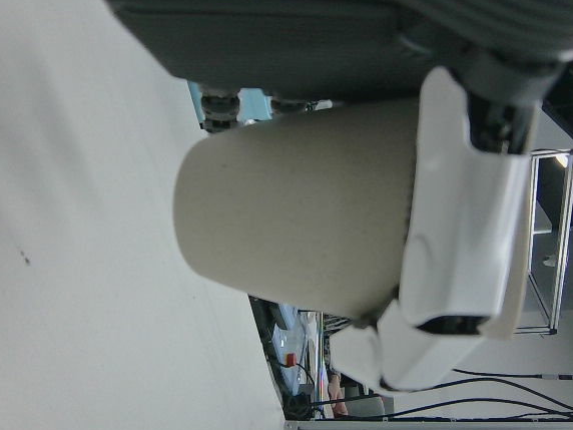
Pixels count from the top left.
Ranking the cup at (297, 220) and point (124, 75) by depth, the farther comes out as point (124, 75).
From the camera's viewpoint, the closer of point (179, 200) and point (511, 422) is point (179, 200).
From where the picture was taken, point (82, 2) is about 369 mm away.
The z-distance from the camera to point (390, 149) is 103 mm.
The image puts point (323, 45) at a depth of 76 mm.
Point (497, 61) appears at a camera distance of 65 mm.
Straight-line distance, the cup at (297, 220) to point (124, 75): 362 mm.
